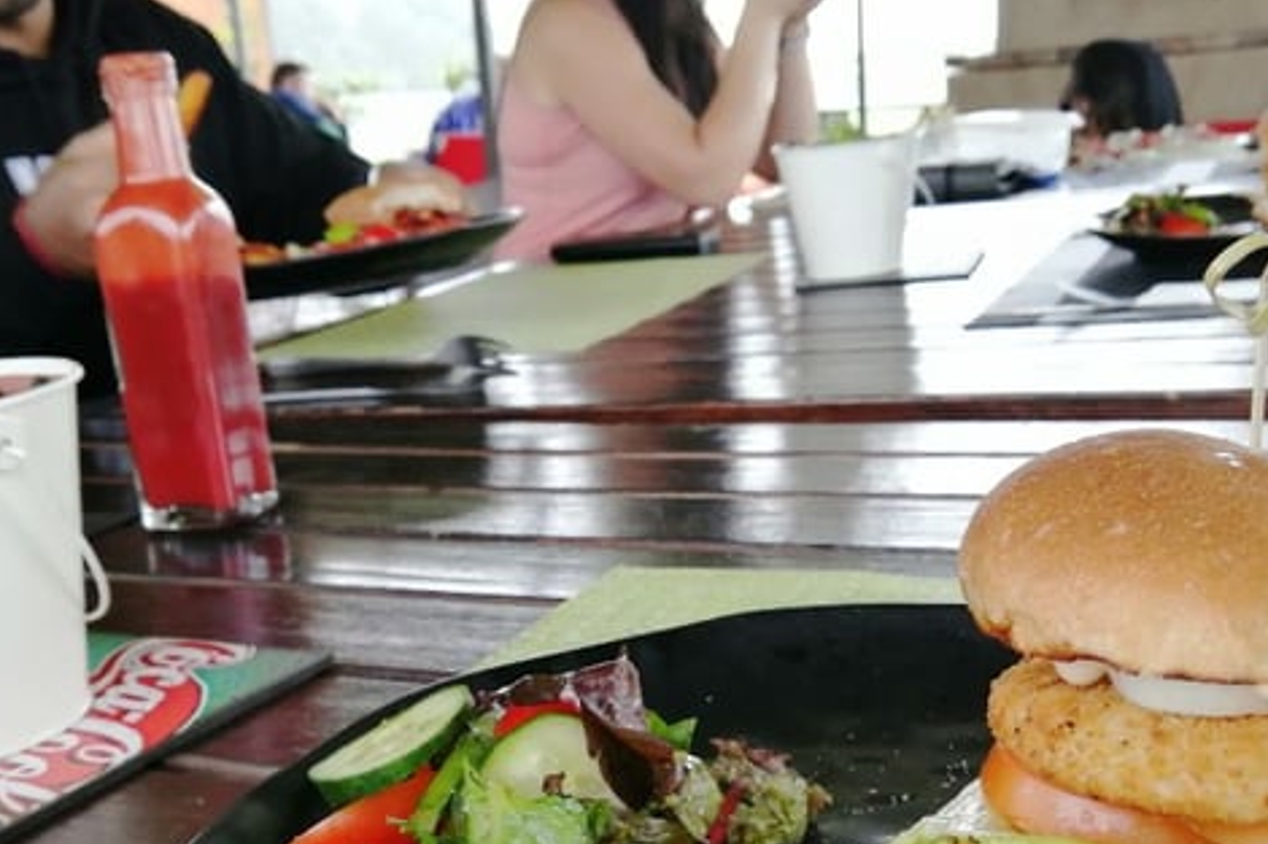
Based on the photo, the length of the hot sauce bottle is estimated at 0.166 m.
In reality, the hot sauce bottle is 0.046 m wide.
The nearer to the camera, of the burger at x=1220, y=761 and the hot sauce bottle, is the burger.
In this photo, of the crumbed patty at x=1253, y=753 and the green placemat at x=519, y=308, the one closer to the camera is the crumbed patty.
